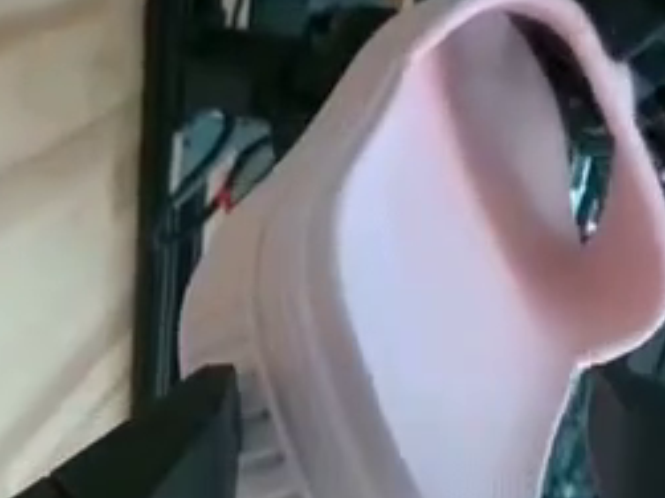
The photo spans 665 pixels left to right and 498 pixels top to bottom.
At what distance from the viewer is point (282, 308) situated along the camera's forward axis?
0.117m

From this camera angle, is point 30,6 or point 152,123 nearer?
point 30,6

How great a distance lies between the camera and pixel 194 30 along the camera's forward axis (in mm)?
519

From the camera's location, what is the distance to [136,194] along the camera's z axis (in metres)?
0.554

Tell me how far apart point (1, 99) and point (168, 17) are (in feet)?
0.493

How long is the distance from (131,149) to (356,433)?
1.443 ft

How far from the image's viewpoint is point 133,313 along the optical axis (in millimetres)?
595

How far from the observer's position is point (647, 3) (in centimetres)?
27.5

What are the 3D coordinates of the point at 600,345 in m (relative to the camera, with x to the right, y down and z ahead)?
(0.063, 0.023, 0.202)

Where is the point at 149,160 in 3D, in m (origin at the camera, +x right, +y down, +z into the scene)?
(-0.115, -0.056, 0.548)

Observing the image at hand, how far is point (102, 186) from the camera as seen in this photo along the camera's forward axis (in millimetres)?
499

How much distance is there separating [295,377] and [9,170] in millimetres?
324

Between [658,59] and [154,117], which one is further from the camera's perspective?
[154,117]

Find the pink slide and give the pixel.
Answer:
[427,311]

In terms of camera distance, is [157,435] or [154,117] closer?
[157,435]

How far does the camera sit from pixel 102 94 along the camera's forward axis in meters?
0.473

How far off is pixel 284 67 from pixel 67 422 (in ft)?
0.821

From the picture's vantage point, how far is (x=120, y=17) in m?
0.474
